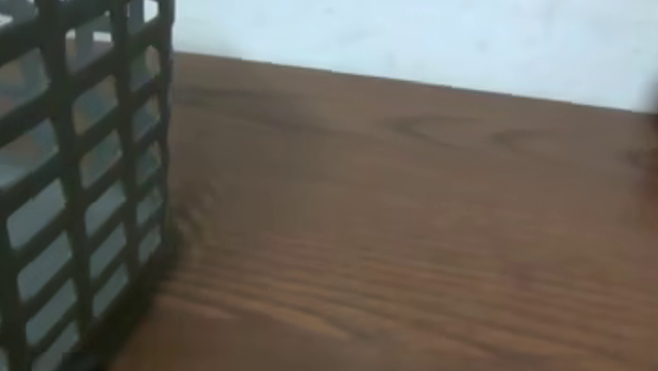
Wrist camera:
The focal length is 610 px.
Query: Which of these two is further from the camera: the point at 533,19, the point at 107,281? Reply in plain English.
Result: The point at 533,19 is farther.
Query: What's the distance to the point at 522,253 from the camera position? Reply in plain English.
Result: It's 37.7 centimeters away.
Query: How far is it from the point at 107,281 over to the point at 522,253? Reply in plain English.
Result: About 24.1 centimeters apart.
